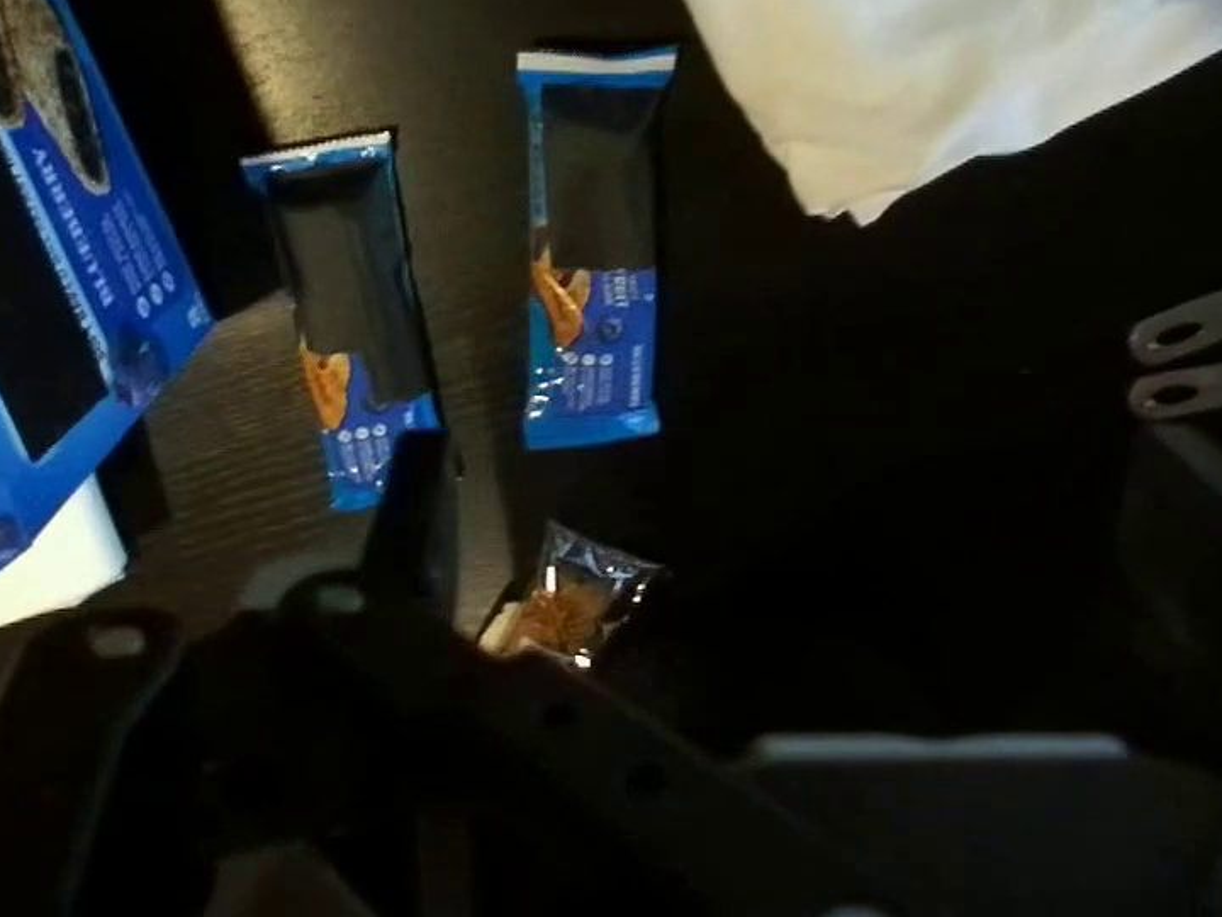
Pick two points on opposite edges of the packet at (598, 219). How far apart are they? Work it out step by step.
Actual span ≈ 14.0 cm
Opposite edges: (595, 55), (604, 442)
Apparent span = sqrt((604 - 595)^2 + (442 - 55)^2) = 387 px
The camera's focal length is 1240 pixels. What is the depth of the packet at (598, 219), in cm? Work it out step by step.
Depth = focal length * actual span / apparent span = 1240 * 14.0 / 387 = 44.9 cm
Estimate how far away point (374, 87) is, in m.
0.419
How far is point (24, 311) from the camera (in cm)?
33.5
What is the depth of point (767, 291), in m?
0.444
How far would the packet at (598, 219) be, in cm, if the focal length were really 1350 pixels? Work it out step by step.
Depth = focal length * actual span / apparent span = 1350 * 14.0 / 387 = 48.8 cm
